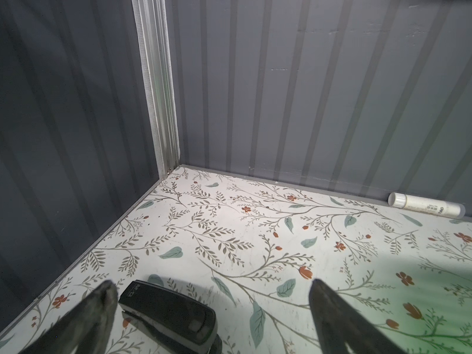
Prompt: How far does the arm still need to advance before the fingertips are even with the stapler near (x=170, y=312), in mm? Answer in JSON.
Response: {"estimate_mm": 42}

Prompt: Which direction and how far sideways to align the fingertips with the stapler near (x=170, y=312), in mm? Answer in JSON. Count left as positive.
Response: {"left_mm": 35}

